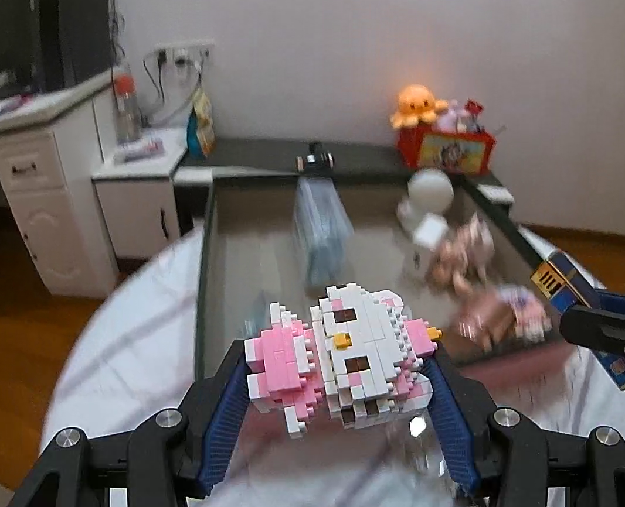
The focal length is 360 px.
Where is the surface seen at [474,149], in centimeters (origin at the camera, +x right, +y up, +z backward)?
(56.9, 37.2, -115.7)

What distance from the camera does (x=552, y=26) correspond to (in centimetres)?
100.7

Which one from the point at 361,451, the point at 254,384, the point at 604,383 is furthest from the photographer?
the point at 604,383

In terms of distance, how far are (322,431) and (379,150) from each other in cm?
125.2

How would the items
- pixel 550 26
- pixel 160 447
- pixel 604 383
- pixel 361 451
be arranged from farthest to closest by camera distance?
pixel 550 26 > pixel 604 383 > pixel 361 451 > pixel 160 447

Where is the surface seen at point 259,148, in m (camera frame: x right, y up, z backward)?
(-0.194, 0.379, -1.261)

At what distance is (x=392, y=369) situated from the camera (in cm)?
8.8

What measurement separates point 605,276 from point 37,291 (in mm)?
2650

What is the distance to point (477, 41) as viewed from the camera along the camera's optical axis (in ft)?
3.589

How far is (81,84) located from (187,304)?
1.068 meters

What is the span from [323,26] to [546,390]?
125.6 cm

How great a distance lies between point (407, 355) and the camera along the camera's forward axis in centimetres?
9.3

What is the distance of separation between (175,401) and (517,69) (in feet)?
5.096

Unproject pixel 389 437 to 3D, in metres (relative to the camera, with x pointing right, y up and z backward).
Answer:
(0.046, -0.114, -0.199)

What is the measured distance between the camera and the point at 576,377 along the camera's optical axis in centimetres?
22.7

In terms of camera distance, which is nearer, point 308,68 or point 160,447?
point 160,447

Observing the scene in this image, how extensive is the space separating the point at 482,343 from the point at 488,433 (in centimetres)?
15.2

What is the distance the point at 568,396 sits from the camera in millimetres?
214

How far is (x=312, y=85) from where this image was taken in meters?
1.224

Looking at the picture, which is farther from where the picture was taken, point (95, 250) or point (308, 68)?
point (308, 68)

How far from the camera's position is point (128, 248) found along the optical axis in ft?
3.937

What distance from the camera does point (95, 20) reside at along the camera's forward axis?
0.863 metres

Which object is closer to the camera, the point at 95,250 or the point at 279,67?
the point at 95,250
